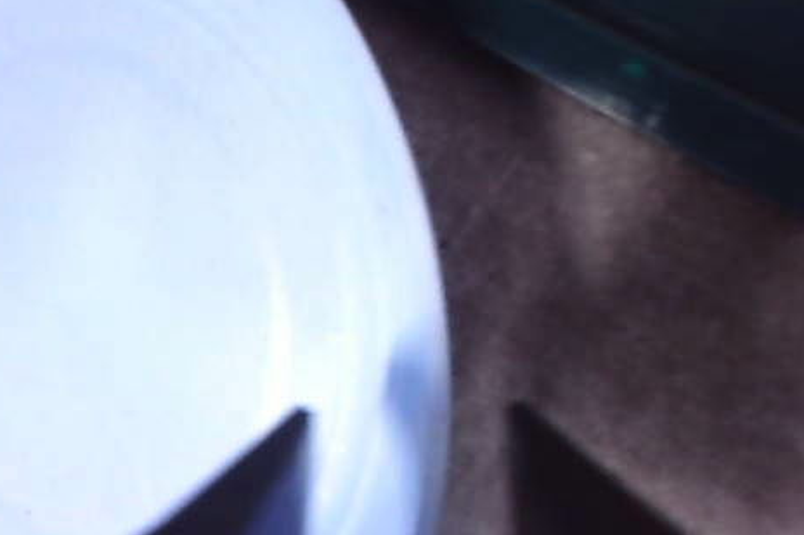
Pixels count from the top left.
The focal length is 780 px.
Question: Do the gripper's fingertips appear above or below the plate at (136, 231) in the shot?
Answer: Below.

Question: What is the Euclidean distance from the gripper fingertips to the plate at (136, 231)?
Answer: 62mm.

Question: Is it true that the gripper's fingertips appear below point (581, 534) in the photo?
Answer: No.

